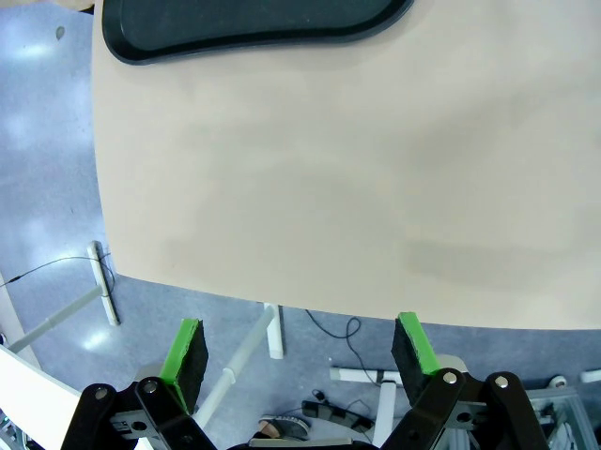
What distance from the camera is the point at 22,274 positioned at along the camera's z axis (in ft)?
6.23

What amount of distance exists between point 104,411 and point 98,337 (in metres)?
2.17

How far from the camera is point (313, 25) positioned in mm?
204

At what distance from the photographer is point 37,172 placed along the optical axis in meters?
1.51

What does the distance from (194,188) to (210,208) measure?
0.02 meters

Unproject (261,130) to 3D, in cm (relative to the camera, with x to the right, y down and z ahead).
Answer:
(-2.8, -7.3, 24.1)

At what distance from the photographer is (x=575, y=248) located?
20.0cm

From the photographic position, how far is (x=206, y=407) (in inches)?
32.96

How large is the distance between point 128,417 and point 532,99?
0.27 m

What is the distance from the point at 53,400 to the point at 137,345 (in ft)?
3.83

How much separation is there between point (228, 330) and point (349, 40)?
1.42 metres

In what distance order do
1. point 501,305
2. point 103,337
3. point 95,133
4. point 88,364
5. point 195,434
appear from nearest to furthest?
point 195,434, point 501,305, point 95,133, point 103,337, point 88,364

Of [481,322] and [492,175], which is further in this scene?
[481,322]

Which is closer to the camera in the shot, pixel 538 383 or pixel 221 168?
pixel 221 168

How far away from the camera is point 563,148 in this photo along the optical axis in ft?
0.60

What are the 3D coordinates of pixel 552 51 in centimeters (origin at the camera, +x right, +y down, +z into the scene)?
(17.4, -12.4, 16.4)

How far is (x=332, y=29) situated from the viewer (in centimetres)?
20.0

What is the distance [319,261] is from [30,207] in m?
2.16

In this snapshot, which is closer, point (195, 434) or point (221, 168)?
point (195, 434)

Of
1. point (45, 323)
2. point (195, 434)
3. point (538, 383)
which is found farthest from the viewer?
point (45, 323)

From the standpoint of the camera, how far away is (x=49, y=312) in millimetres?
1917

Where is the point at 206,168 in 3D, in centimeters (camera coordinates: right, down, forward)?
(-7.6, -5.0, 26.4)

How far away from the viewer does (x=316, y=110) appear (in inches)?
8.90
